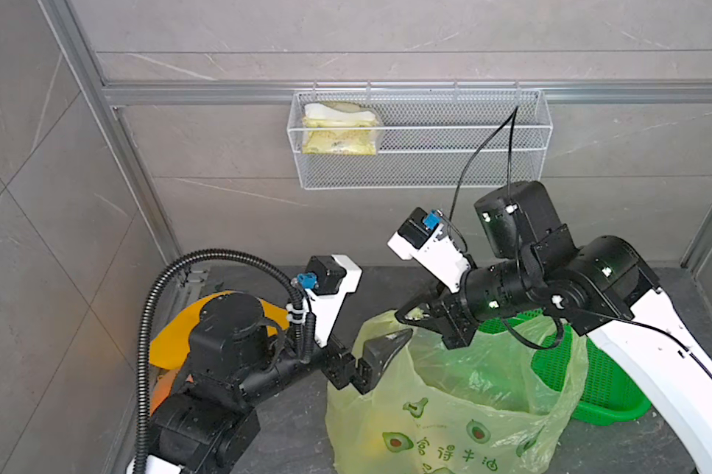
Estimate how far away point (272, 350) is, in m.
0.555
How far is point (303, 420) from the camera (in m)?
0.984
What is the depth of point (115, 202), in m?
0.995
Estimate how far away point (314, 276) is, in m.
0.512
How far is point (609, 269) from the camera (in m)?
0.466
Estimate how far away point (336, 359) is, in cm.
55.5
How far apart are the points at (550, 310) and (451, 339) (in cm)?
12.4
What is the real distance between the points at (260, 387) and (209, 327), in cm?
9.1
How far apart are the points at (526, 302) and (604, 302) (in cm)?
10.2
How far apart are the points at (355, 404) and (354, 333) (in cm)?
11.4
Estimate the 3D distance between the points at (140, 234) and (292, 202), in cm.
31.7
